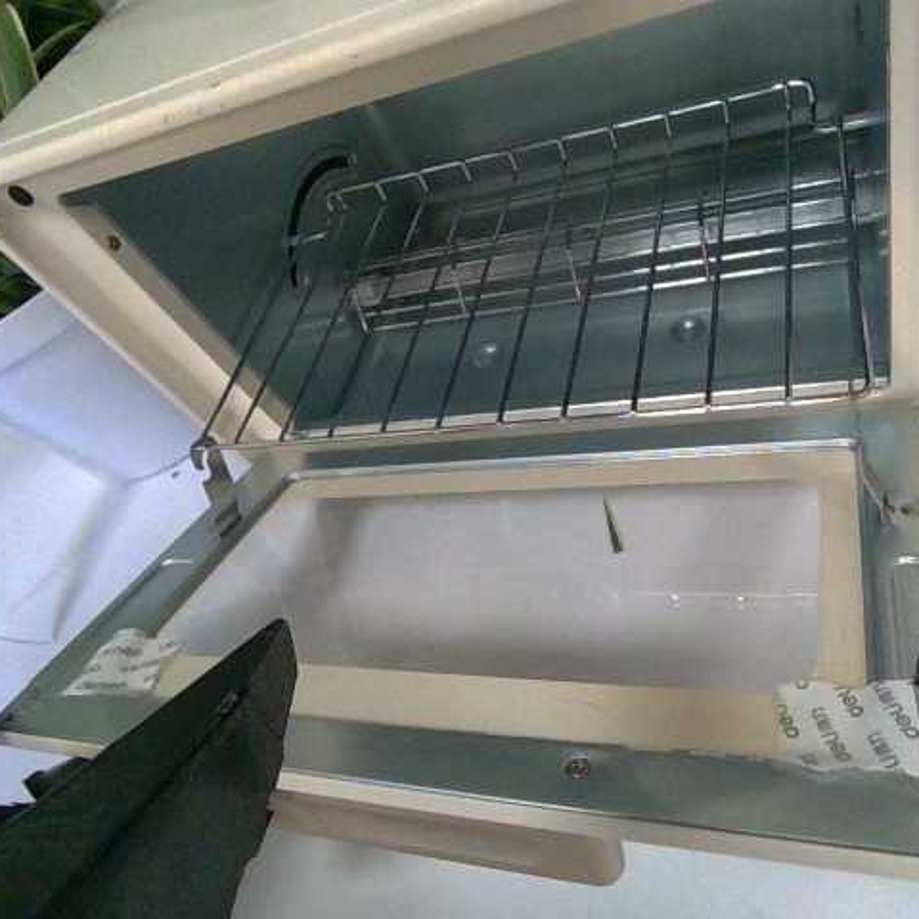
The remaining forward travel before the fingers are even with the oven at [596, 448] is 0.18m.
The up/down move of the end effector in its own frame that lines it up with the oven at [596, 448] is 0.07m down.
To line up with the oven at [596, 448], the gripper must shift right.
